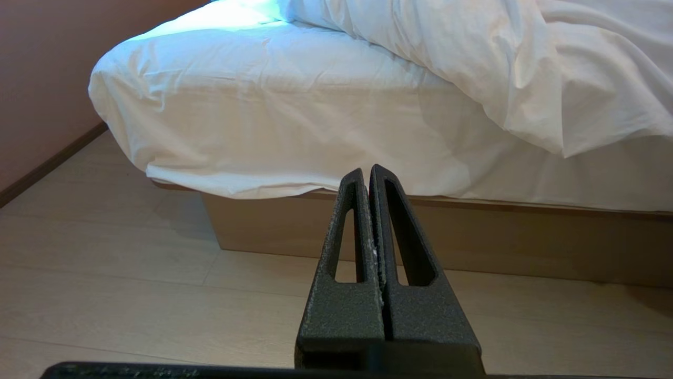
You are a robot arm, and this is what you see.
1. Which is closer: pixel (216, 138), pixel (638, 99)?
pixel (638, 99)
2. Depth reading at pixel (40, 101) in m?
1.319 m
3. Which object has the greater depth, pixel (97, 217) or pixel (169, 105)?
pixel (97, 217)
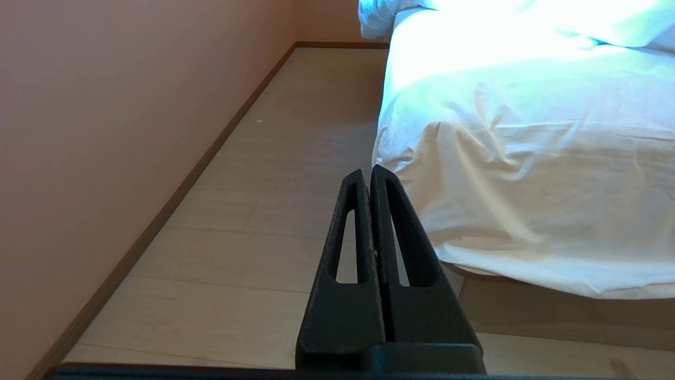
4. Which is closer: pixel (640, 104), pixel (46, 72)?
pixel (640, 104)
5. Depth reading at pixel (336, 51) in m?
2.427 m
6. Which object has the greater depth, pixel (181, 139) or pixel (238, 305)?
pixel (181, 139)
